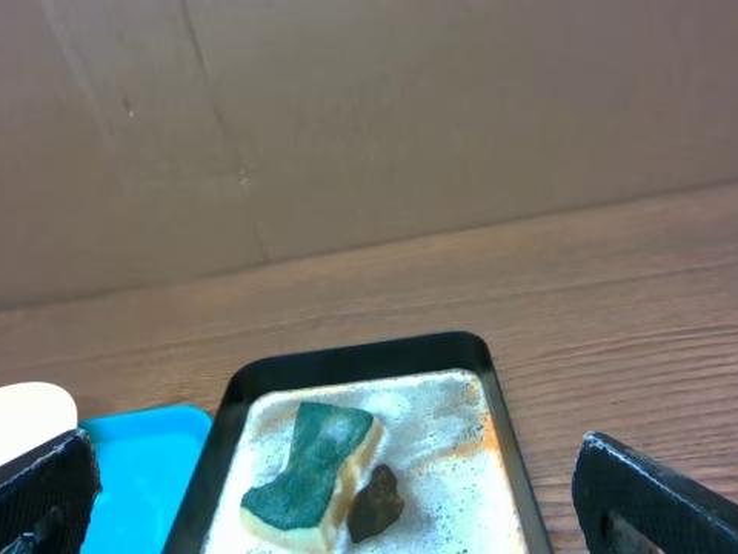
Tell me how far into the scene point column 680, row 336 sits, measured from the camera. 14.9 in
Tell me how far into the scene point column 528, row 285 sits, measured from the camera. 19.0 in
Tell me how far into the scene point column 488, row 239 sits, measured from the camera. 23.1 in
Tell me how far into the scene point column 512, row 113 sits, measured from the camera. 21.8 in
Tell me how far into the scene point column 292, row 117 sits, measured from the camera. 22.0 in
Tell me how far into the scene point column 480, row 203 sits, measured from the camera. 23.9 in
